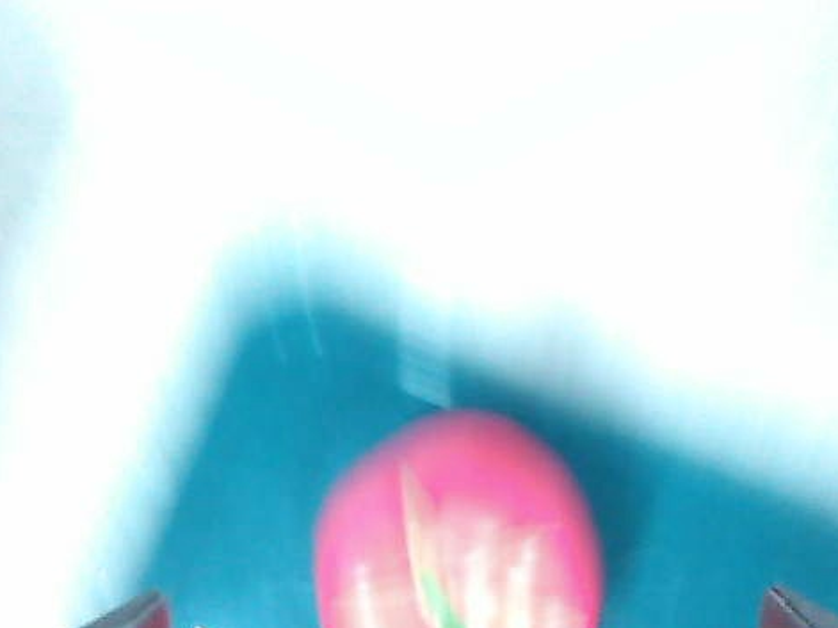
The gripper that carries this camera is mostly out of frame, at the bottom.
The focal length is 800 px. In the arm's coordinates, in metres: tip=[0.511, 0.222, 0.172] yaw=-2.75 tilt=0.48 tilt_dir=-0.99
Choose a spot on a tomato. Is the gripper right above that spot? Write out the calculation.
Tomato: pixel (461, 605)
Spot straight below the gripper: (495, 575)
Offset right in the image: about -0.008 m
Offset up in the image: about -0.007 m
Image right, in the arm's axes = (cos(yaw), sin(yaw)) = (cos(-2.75), sin(-2.75)) = (-0.924, -0.382)
Image up, in the arm's axes = (-sin(yaw), cos(yaw)) = (0.382, -0.924)
Move = offset right * image right + offset up * image up = -0.008 * (-0.924, -0.382) + (-0.007) * (0.382, -0.924) = (0.005, 0.010) m
Target = tip + move = (0.511, 0.222) + (0.005, 0.010) = (0.516, 0.232) m
Distance to move = sqrt(0.005^2 + 0.010^2) = 0.011 m
Lined up (within 0.02 m)? 0.011 < 0.02, so yes
